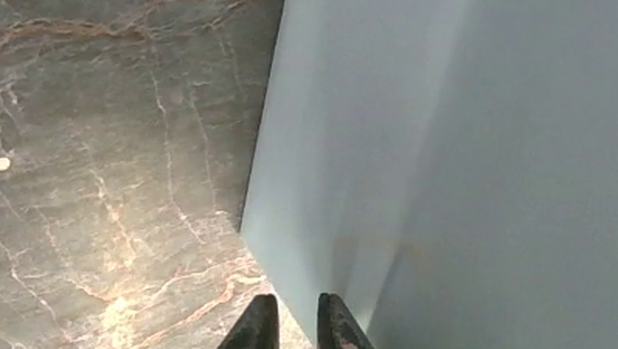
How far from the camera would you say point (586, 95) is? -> Approx. 9.0 cm
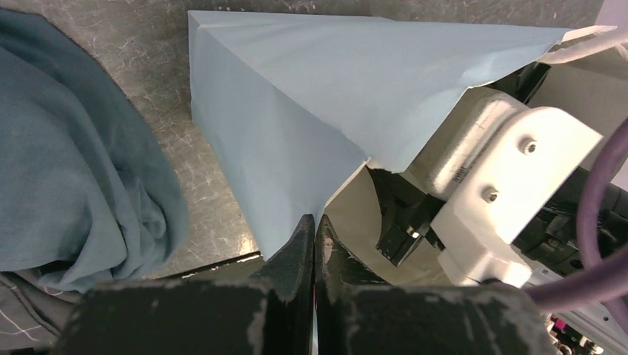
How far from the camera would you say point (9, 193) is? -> Approx. 18.5 cm
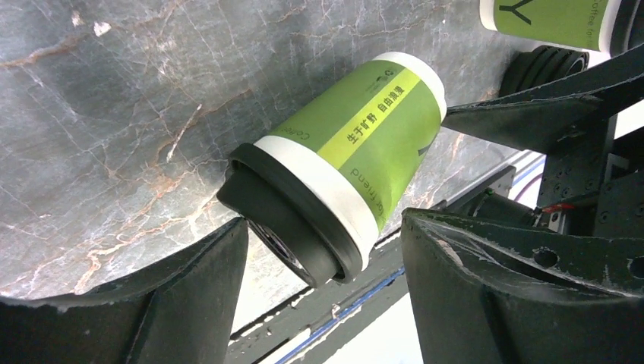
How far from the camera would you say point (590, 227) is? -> Approx. 17.9 cm
